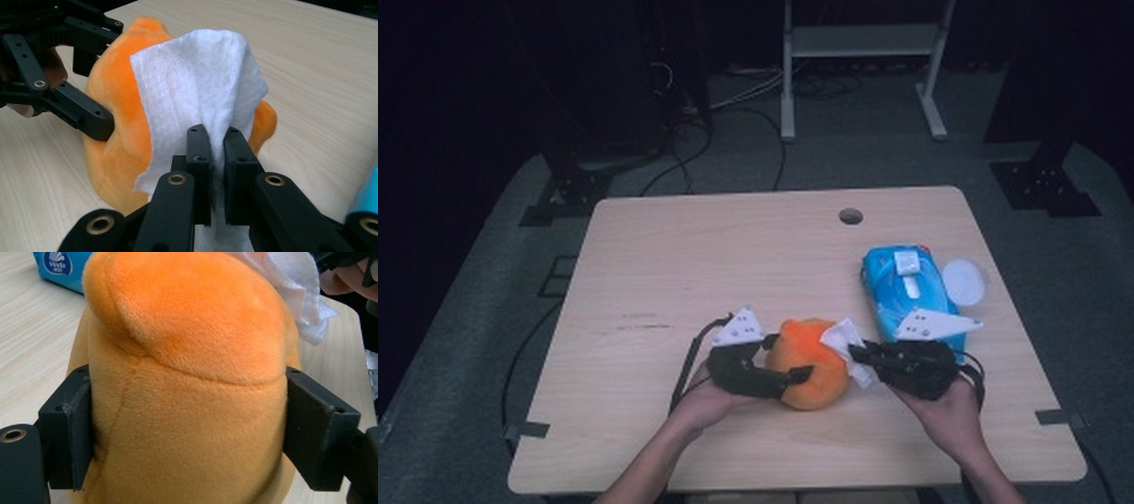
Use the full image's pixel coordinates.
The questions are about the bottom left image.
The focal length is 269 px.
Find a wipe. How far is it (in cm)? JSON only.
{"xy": [276, 264], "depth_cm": 9.1}
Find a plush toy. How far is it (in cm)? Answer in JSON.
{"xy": [185, 382], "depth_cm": 6.2}
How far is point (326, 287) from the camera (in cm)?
20.6
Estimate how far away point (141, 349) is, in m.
0.063
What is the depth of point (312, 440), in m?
0.069
